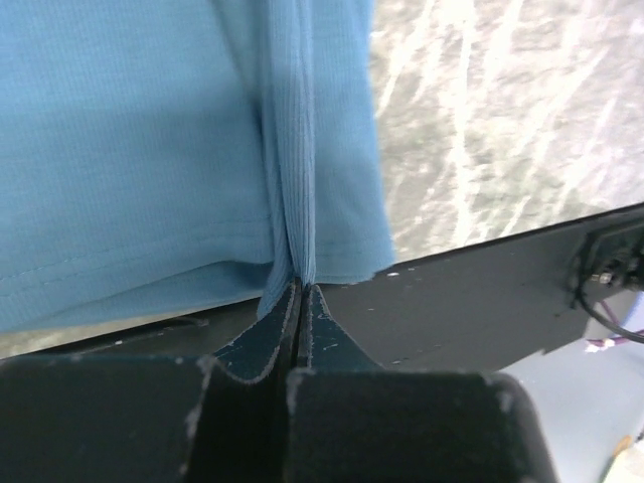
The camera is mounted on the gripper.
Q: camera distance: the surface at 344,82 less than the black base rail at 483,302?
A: yes
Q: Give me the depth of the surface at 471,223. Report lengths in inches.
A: I'd say 9.4 inches.
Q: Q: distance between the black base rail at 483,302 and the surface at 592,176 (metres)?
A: That's roughly 0.128 metres.
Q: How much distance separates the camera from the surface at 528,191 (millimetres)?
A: Close to 256 millimetres.
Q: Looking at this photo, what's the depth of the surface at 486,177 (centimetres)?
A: 23.0 centimetres or so.
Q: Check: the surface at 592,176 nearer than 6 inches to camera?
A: no
